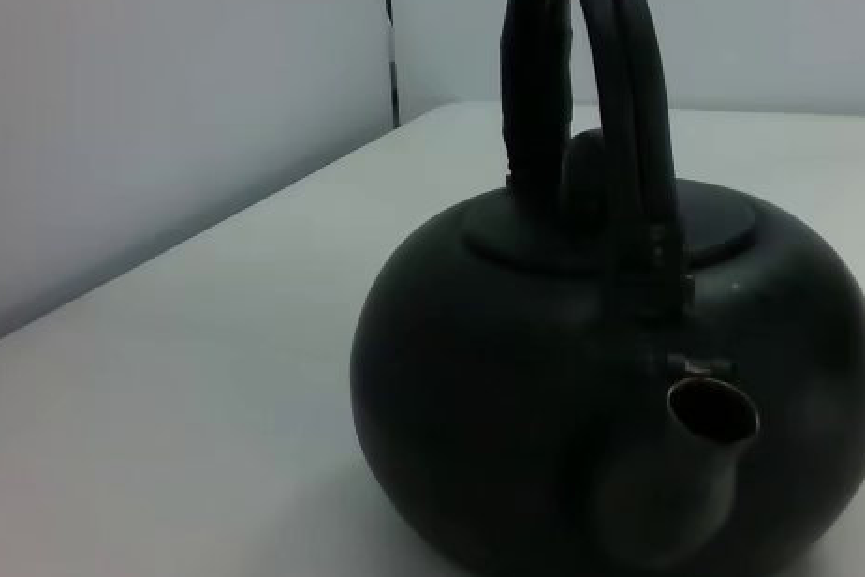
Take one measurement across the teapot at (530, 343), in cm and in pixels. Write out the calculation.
Real span ≈ 11.6 cm
Edge pixels: (367, 458), (744, 193)
Apparent span = √((744 − 367)² + (458 − 193)²) = 461 px
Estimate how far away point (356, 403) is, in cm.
29.2
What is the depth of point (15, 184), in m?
0.497
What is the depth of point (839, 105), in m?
0.708
